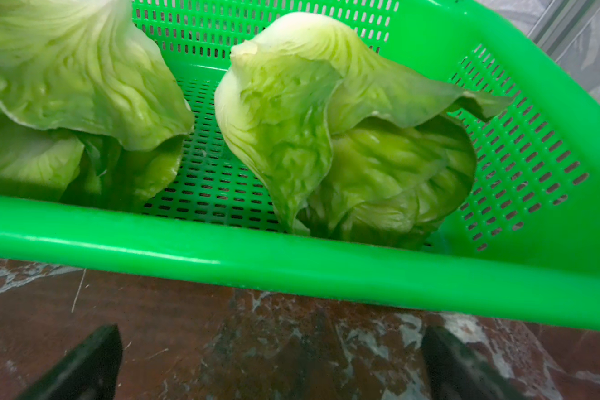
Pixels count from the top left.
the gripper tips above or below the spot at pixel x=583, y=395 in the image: above
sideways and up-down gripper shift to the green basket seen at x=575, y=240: right by 13.3 centimeters; up by 0.1 centimeters
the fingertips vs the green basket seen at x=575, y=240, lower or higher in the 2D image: lower
